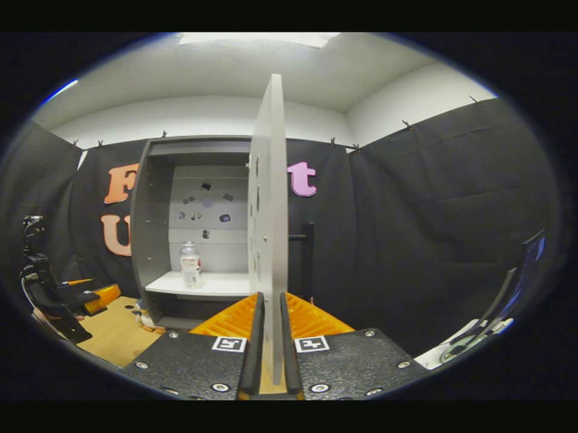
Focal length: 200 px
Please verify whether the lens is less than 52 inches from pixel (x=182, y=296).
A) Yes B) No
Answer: A) Yes
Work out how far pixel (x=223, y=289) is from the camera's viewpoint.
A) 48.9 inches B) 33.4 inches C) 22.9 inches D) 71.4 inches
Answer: C) 22.9 inches
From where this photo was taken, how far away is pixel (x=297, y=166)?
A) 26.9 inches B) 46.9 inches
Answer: B) 46.9 inches
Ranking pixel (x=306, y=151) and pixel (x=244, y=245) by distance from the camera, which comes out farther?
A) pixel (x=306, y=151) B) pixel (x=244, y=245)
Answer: A) pixel (x=306, y=151)
